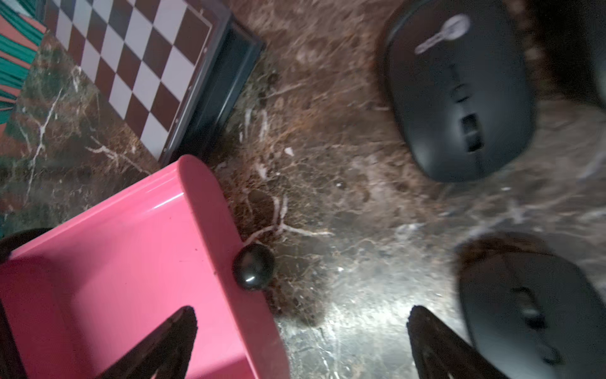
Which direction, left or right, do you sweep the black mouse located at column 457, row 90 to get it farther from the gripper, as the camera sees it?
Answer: Right.
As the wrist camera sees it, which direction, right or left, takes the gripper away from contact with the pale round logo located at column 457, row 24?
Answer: Left.
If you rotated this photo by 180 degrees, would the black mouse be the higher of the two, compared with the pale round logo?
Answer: Yes.
